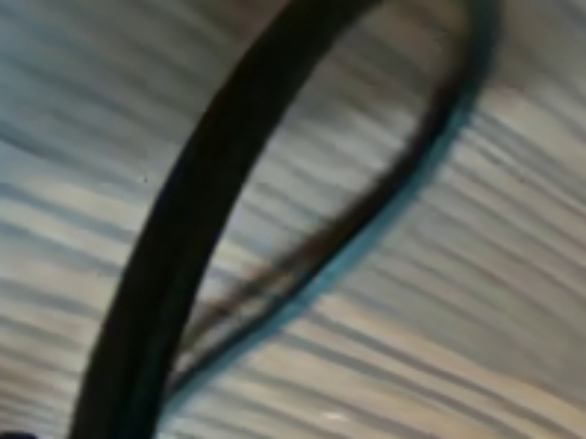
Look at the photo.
> Tell me how far into the scene the surface at (139,134) sits, measured from the camera.
Around 13.8 centimetres.
> What's the straight distance from the surface at (122,51) over to the surface at (393,381)?
The distance is about 7.7 centimetres.
> What distance separates the surface at (558,86) from the surface at (101,163)?
Estimated: 6.5 centimetres.
> Please give distance of the surface at (558,36) from the surface at (139,134).
I get 6.0 centimetres.
> How far from the camera would you say the surface at (198,416) is?
About 17.2 centimetres.
